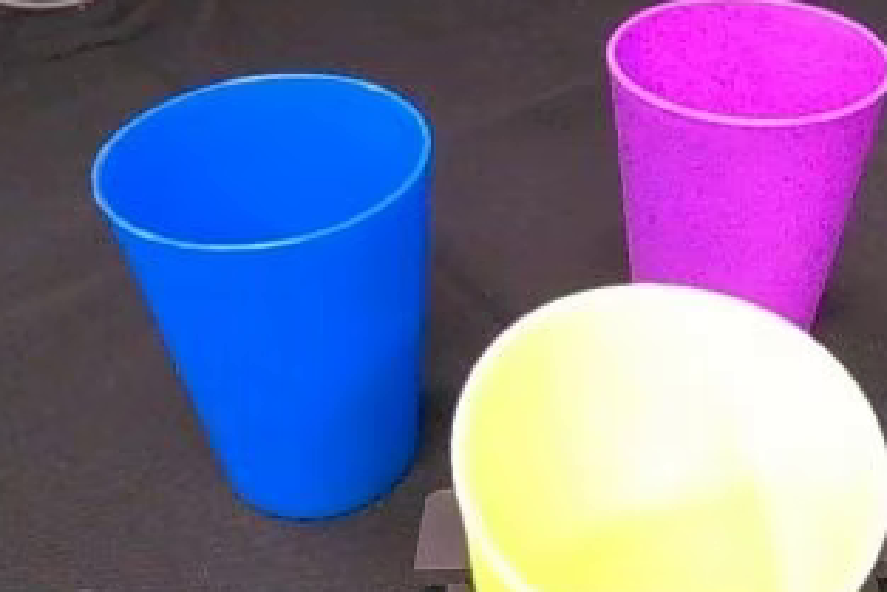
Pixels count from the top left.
Q: I need the length of the blue cup. Use a full sentence.
A: Based on the photo, the length of the blue cup is estimated at 9.4 cm.
Q: How wide does the hand have to open to take the blue cup? Use a full sentence.
A: The breadth of the blue cup is about 5.5 cm.
Q: What's the camera's distance to the blue cup? Use a full sentence.
A: The camera's distance to the blue cup comes out to 19.3 cm.
